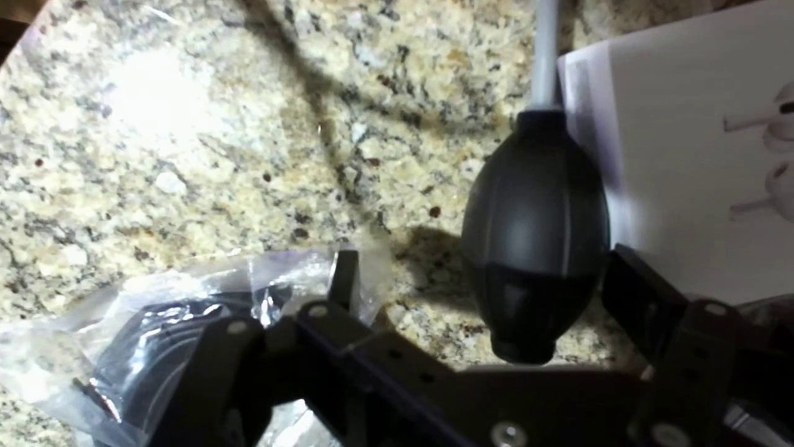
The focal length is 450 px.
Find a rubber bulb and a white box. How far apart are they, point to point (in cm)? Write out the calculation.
Rubber bulb: at (536, 230), depth ≈ 14.7 cm
White box: at (688, 161), depth ≈ 15.1 cm
Gap across the image ≈ 5.6 cm
Depth gap = 15.1 - 14.7 = 0.4 cm
Total distance = sqrt(gap across the image^2 + depth gap^2) = sqrt(5.6^2 + 0.4^2) = 5.6 cm
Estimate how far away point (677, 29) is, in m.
0.14
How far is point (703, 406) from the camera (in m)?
0.08
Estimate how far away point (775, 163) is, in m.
0.15
